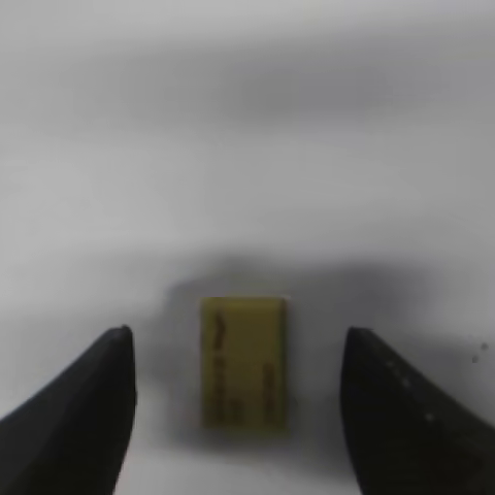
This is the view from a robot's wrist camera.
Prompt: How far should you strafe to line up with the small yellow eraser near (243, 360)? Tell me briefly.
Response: Best guess: 0.1 in right.

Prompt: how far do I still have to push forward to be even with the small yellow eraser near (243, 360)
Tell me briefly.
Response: Something like 0.3 in.

